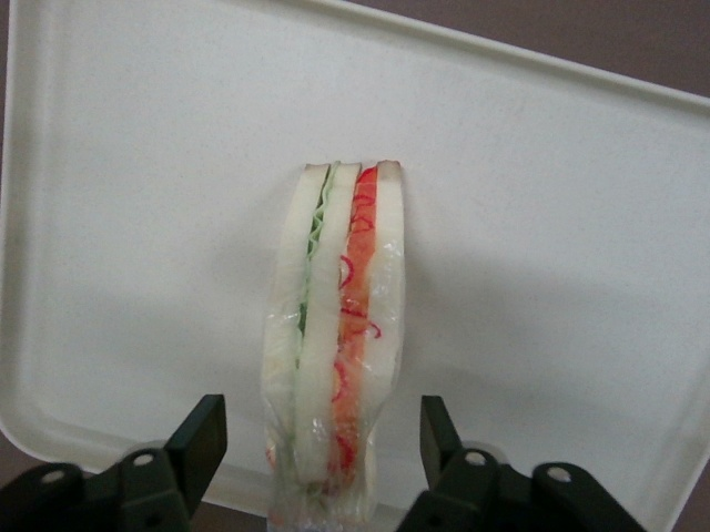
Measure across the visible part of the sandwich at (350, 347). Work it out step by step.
Actual size ≈ 5.1 cm
Edge pixels: (263, 341), (402, 351)
Apparent size = √((402 - 263)² + (351 - 341)²) = 139 px
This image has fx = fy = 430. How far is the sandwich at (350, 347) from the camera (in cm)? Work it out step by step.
Distance = focal length · actual size / apparent size = 430 · 5.1 / 139 = 15.8 cm
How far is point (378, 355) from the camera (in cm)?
15.4
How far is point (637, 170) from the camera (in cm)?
20.0
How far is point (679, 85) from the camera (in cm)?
19.2
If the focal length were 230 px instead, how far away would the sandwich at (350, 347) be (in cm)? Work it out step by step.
Distance = focal length · actual size / apparent size = 230 · 5.1 / 139 = 8.4 cm
